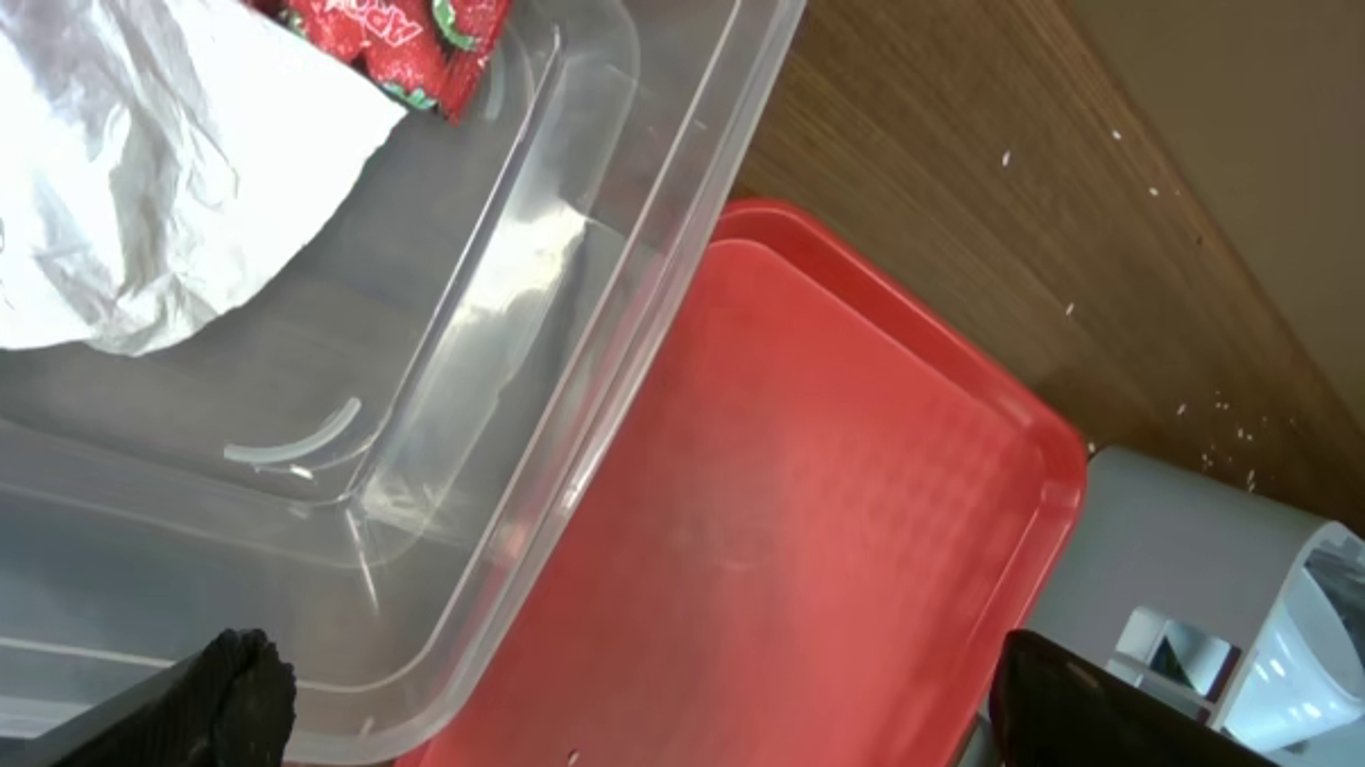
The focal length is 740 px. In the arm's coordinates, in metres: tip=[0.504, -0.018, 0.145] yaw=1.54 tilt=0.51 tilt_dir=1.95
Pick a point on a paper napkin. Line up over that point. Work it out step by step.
Paper napkin: pixel (98, 159)
Where the gripper would land: (513, 525)
Gap right in the picture ≈ -0.065 m
Gap up in the picture ≈ 0.068 m
Picture right, in the arm's axes = (cos(yaw), sin(yaw)) = (cos(1.54), sin(1.54)) = (0.031, 1.000)
Picture up, in the arm's axes = (-sin(yaw), cos(yaw)) = (-1.000, 0.031)
Move = gap right * picture right + gap up * picture up = -0.065 * (0.031, 1.000) + 0.068 * (-1.000, 0.031) = (-0.070, -0.063) m
New position = tip + move = (0.504, -0.018) + (-0.070, -0.063) = (0.434, -0.081) m
Distance to move = sqrt((-0.070)^2 + (-0.063)^2) = 0.094 m
Already lined up (within 0.02 m)? 0.094 >= 0.02, so no
